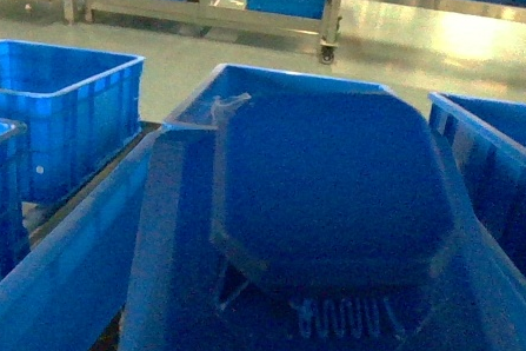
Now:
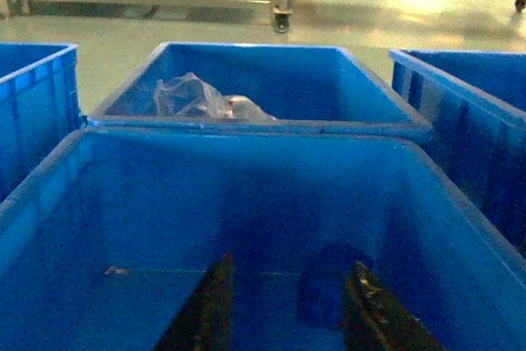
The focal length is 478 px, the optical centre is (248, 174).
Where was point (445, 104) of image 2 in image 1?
[475, 146]
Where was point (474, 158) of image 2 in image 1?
[497, 198]
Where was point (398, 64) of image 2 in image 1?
[435, 106]
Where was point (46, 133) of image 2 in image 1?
[110, 132]
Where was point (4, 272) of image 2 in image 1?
[102, 233]
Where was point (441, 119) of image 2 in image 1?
[471, 160]
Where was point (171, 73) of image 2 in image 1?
[227, 91]
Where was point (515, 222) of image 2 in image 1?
out of view
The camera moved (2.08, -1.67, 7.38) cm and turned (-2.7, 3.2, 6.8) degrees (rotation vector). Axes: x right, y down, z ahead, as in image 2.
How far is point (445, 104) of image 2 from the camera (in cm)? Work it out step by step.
Match in image 1: (475, 146)
Lens distortion: small
Without the rotation = (475, 146) rotated by (2.7, -3.2, -6.8) degrees = (438, 100)
Disparity in x = 438 - 445 = -7 px, too small to triangulate
Depth: about 66.0 cm
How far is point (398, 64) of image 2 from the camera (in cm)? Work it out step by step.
Match in image 1: (435, 106)
Lens distortion: small
Without the rotation = (435, 106) rotated by (2.7, -3.2, -6.8) degrees = (396, 65)
Disparity in x = 396 - 398 = -2 px, too small to triangulate
Depth: about 86.5 cm
